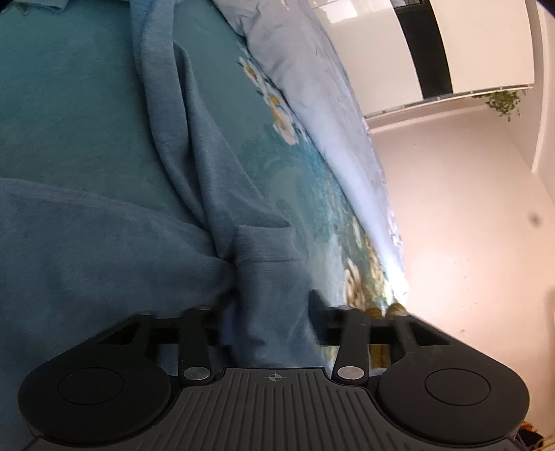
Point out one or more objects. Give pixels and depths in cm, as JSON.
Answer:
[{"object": "soft blue garment", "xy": [104, 243], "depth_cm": 11.4}]

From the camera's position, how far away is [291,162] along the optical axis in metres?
0.364

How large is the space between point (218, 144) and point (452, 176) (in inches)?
119.52

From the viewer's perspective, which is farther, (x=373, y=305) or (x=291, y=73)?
(x=373, y=305)

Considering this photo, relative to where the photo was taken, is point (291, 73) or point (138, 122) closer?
point (138, 122)

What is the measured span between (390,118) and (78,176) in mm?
3914

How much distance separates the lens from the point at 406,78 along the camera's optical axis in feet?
4.909

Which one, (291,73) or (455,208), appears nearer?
(291,73)

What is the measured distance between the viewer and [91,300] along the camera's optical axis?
0.101m

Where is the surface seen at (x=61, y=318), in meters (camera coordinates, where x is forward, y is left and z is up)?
(0.084, 0.097, -0.037)

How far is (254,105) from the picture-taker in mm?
304

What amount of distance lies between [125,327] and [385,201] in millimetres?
1061

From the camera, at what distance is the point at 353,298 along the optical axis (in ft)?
1.603

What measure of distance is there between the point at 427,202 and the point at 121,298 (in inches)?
113.52

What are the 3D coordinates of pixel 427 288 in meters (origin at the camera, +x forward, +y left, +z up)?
(2.011, -1.365, -0.457)

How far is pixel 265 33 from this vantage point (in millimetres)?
297

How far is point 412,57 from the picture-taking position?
1.328m

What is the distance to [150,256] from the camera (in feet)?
0.448
